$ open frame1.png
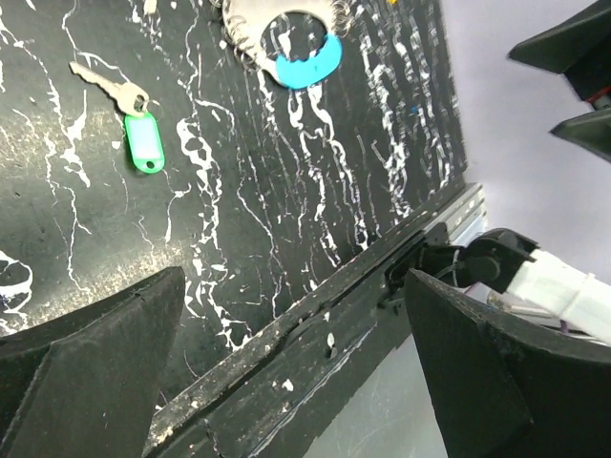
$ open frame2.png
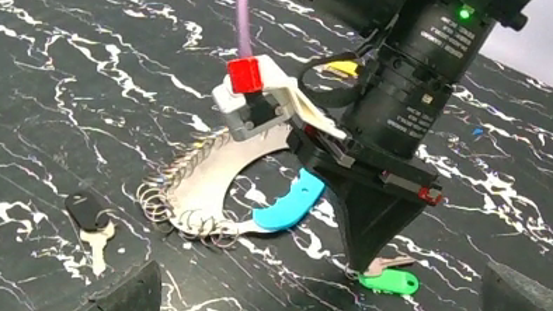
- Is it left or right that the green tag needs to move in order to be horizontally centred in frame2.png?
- Left
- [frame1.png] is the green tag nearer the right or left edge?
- Left
